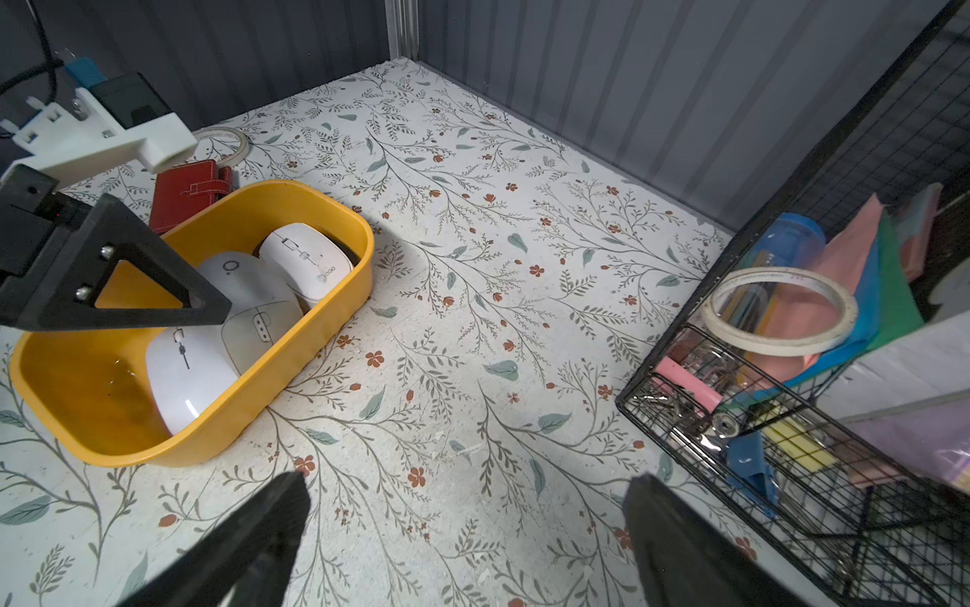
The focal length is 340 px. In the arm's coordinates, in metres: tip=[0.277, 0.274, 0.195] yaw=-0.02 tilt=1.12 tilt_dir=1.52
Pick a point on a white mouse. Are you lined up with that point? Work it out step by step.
White mouse: at (298, 251)
Going straight down, the gripper lands at: (452, 545)
Error right in the picture ≈ -0.151 m
Error up in the picture ≈ 0.201 m
Picture right, in the arm's axes = (cos(yaw), sin(yaw)) = (cos(-0.02), sin(-0.02)) = (1.000, -0.020)
Picture up, in the arm's axes = (-sin(yaw), cos(yaw)) = (0.020, 1.000)
Move = error right × picture right + error up × picture up = -0.151 × (1.000, -0.020) + 0.201 × (0.020, 1.000) = (-0.147, 0.204) m
New position = tip + move = (0.277, 0.274) + (-0.147, 0.204) = (0.130, 0.478) m
Distance to move = √((-0.147)² + 0.204²) = 0.251 m
Lined up (within 0.02 m)? 0.251 ≥ 0.02, so no
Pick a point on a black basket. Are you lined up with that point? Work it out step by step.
Black basket: at (870, 527)
Going straight down, the gripper lands at: (452, 545)
Error right in the picture ≈ 0.319 m
Error up in the picture ≈ 0.015 m
Picture right, in the arm's axes = (cos(yaw), sin(yaw)) = (cos(-0.02), sin(-0.02)) = (1.000, -0.020)
Picture up, in the arm's axes = (-sin(yaw), cos(yaw)) = (0.020, 1.000)
Move = error right × picture right + error up × picture up = 0.319 × (1.000, -0.020) + 0.015 × (0.020, 1.000) = (0.319, 0.009) m
New position = tip + move = (0.277, 0.274) + (0.319, 0.009) = (0.596, 0.283) m
Distance to move = √(0.319² + 0.009²) = 0.319 m
Lined up (within 0.02 m)? 0.319 ≥ 0.02, so no
